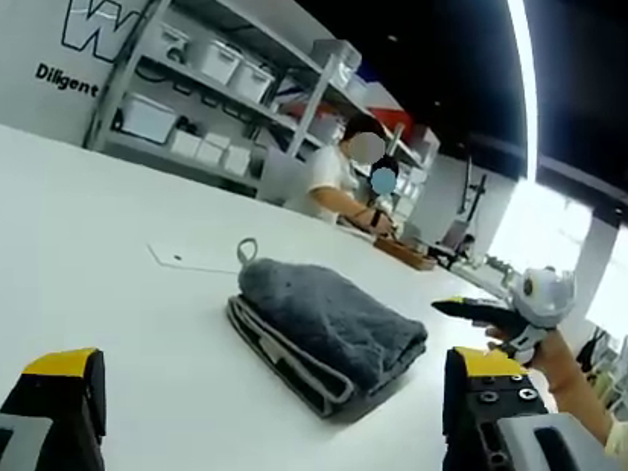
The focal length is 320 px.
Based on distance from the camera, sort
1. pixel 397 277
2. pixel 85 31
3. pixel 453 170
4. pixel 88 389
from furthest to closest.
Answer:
pixel 453 170, pixel 85 31, pixel 397 277, pixel 88 389

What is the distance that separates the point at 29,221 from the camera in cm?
25.4

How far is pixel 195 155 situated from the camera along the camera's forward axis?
2.33 m

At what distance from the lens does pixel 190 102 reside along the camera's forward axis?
2.43m

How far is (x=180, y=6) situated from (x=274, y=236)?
2285 mm

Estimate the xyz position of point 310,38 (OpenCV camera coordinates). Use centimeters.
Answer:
(2.6, -211.6, 302.8)

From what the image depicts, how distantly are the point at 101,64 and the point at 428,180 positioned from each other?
5.67 meters

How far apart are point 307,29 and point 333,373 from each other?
3.53m

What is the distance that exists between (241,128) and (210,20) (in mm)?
1108

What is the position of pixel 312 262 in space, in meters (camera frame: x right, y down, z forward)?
(-0.003, 0.057, 0.691)

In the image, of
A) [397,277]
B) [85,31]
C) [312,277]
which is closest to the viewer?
[312,277]

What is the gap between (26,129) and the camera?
1511 millimetres

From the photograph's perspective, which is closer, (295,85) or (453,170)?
(295,85)

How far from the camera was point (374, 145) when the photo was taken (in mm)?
1738

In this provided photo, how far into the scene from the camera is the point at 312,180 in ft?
5.22

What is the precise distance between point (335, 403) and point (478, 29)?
325.9cm

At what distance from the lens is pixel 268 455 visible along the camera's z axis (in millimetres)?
166

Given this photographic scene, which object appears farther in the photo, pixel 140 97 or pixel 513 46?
pixel 513 46

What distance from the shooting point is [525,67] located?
6.656 ft

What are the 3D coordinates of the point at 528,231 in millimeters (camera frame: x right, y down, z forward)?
(3869, 9, 4852)

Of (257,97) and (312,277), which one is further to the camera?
(257,97)

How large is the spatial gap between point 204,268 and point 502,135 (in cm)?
516.2

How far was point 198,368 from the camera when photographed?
21.6cm
